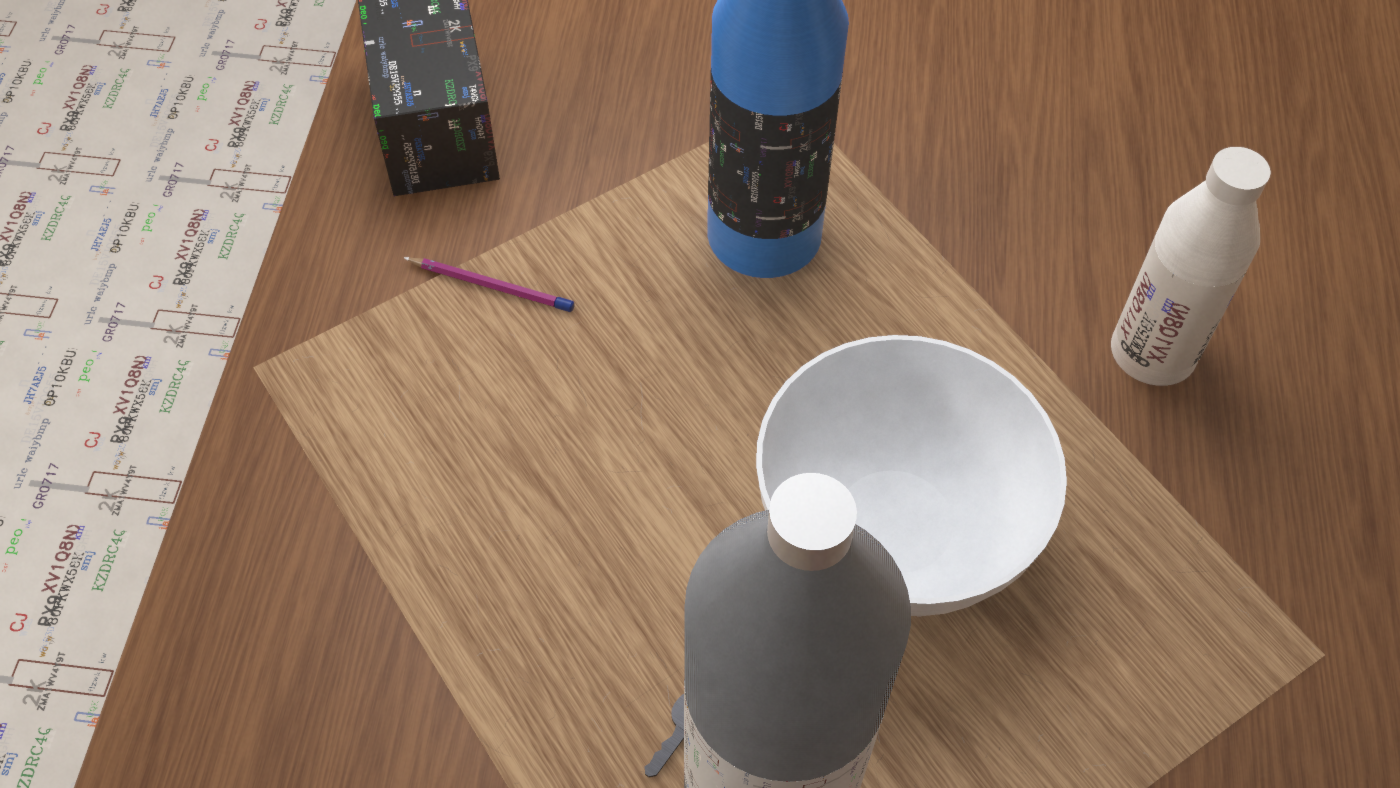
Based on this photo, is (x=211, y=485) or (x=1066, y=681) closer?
(x=1066, y=681)

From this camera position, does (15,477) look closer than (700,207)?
No

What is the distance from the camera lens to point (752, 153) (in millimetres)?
847

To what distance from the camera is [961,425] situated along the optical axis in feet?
2.798

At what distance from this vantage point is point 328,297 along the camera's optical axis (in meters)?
0.932

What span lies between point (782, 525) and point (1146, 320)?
0.446 meters

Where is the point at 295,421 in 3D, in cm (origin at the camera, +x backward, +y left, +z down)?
(-88.1, 24.5, 1.7)

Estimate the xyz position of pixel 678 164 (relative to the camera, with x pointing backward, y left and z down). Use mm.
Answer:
(-995, 15, -157)

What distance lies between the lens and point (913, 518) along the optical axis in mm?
844

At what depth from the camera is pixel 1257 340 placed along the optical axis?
3.023ft

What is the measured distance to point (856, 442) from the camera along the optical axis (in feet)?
2.828

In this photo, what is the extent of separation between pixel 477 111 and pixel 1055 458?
42.2 centimetres

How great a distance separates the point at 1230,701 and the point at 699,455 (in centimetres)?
32.7

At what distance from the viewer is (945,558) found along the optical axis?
83.0 cm

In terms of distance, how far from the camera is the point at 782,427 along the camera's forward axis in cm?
82.6

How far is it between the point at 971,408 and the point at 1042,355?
94 mm

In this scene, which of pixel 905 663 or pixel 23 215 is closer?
pixel 905 663
